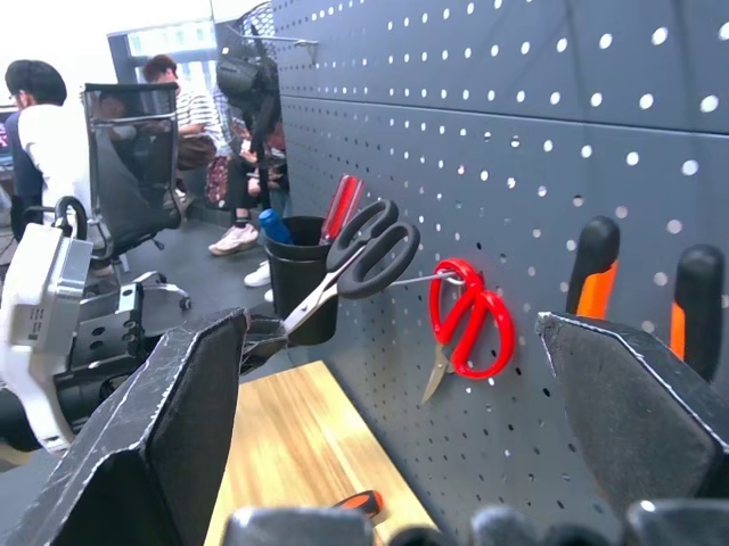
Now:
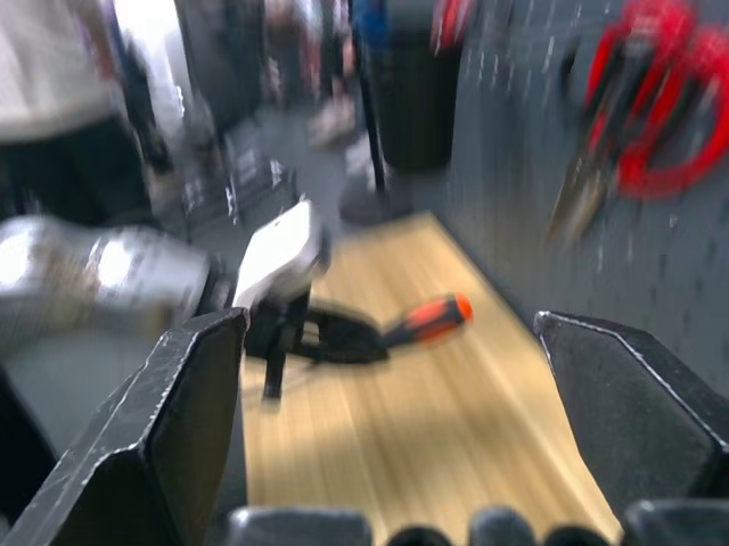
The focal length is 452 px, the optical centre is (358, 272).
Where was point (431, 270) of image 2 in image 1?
[318, 415]
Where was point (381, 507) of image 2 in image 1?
out of view
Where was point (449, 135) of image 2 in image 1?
[331, 313]
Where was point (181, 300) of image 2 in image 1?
hidden
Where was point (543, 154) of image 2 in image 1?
[405, 331]
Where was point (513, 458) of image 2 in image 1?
out of view
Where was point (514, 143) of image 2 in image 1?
[384, 317]
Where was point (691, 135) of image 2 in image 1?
[491, 345]
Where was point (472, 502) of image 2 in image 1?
out of view
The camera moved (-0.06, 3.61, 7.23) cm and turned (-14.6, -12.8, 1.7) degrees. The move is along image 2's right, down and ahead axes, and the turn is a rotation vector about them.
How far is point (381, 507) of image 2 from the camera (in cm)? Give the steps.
In image 1: out of view, so can't triangulate
Depth ≈ 32.5 cm
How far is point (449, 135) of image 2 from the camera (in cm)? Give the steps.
In image 1: (331, 313)
Lens distortion: small
Without the rotation = (331, 313) rotated by (14.6, 12.8, -1.7) degrees = (433, 196)
Parallax in y = 196 - 135 = 61 px
Pixels from centre = 196 - 272 = -76 px
Depth = (focal length * move down - pixels from centre * move ahead) / parallax = (452 * 3.61 - (-76) * 7.23) / 61 = (1631.72 - (-549.48)) / 61 = 2181.2 / 61 = 35.8 cm
